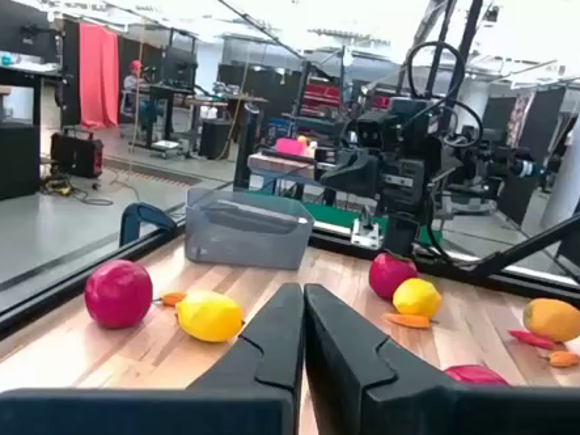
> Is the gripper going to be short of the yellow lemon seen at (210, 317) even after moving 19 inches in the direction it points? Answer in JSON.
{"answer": false}
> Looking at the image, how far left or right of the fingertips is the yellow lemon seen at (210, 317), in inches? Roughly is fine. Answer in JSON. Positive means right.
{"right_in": -3}
